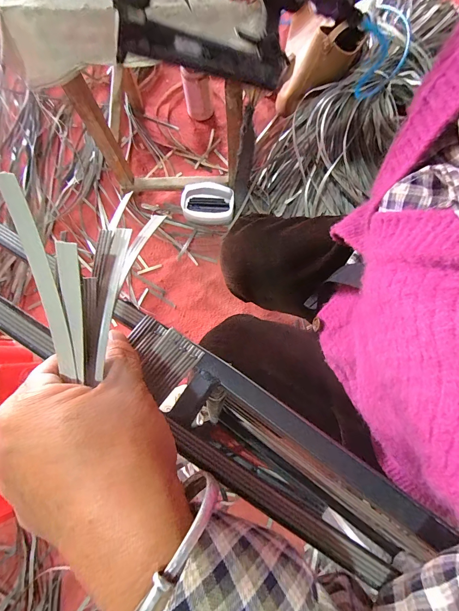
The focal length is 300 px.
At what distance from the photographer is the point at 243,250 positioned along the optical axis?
1.487 ft

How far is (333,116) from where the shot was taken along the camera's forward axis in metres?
0.811

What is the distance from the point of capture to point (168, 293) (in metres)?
0.835

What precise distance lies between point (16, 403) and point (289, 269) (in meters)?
0.364

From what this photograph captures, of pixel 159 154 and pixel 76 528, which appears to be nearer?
pixel 76 528

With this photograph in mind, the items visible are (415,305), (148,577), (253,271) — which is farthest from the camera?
(253,271)

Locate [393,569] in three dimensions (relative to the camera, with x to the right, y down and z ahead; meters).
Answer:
(0.081, 0.131, 0.151)

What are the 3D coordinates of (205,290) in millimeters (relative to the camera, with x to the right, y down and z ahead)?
(-67, -41, 835)

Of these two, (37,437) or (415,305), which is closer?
(37,437)

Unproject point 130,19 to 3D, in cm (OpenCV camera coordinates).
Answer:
(-9.2, -26.6, 28.1)

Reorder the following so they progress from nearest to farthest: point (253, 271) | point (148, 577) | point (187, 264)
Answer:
1. point (148, 577)
2. point (253, 271)
3. point (187, 264)

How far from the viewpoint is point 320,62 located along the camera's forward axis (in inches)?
30.54

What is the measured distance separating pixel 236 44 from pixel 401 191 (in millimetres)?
264

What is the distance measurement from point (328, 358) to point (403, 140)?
0.223 meters

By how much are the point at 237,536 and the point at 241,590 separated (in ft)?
0.055

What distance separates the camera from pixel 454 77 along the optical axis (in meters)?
0.161

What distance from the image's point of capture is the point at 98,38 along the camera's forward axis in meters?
0.467

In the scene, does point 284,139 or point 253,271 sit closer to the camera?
point 253,271

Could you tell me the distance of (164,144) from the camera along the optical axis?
0.936 m

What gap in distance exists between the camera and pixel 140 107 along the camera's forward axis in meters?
0.957

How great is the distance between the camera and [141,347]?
189 mm

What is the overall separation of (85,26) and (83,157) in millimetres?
533

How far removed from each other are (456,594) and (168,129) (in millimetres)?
1094
